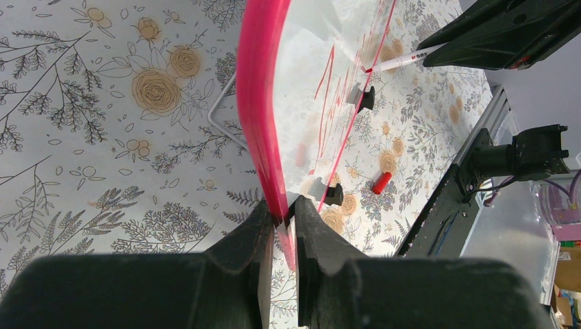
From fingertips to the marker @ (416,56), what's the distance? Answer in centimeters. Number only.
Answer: 22.2
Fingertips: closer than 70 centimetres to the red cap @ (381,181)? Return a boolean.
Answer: true
